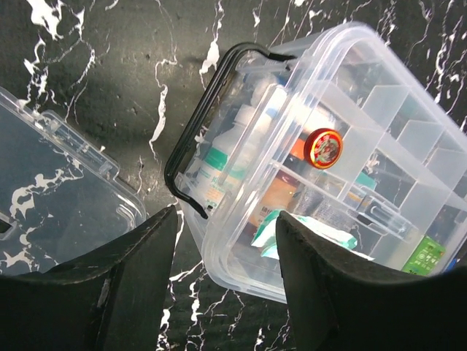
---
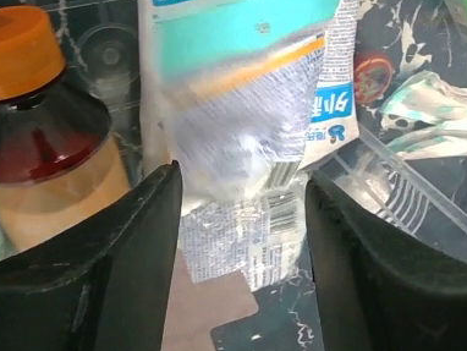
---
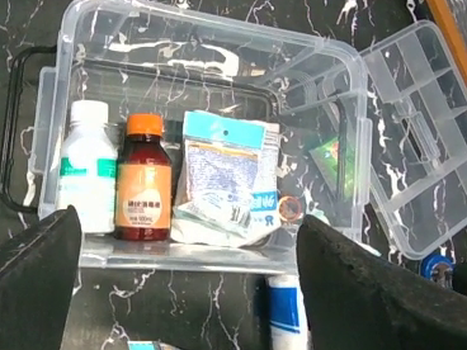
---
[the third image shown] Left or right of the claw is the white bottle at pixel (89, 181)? Left, as far as I can tell.
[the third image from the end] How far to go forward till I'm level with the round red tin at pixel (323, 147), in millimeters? Looks like 47 mm.
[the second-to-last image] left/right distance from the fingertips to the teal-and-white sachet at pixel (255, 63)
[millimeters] Something like 5 mm to the right.
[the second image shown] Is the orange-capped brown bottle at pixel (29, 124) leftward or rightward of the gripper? Left.
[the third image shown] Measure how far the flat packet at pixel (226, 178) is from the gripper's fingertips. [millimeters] About 266 mm.
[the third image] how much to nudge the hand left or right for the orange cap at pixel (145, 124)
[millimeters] Roughly 36 mm to the left.
